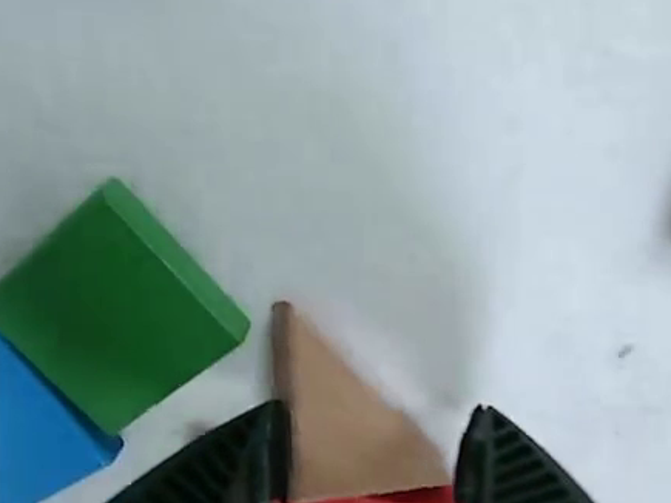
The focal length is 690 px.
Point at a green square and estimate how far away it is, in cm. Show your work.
Pixel: (110, 307)
Edge pixels: (44, 240), (179, 386)
Size in pixels = sqrt((179 - 44)**2 + (386 - 240)**2) = 199 px
Actual size ~ 3.5 cm
Distance from the camera = focal length * actual size / size in pixels = 690 * 3.5 / 199 = 12.1 cm
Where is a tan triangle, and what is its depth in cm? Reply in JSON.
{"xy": [357, 446], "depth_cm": 12.8}
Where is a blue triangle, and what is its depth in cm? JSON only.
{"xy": [48, 446], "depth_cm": 13.8}
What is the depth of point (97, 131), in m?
0.118
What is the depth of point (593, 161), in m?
0.114
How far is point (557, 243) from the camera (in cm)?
12.1
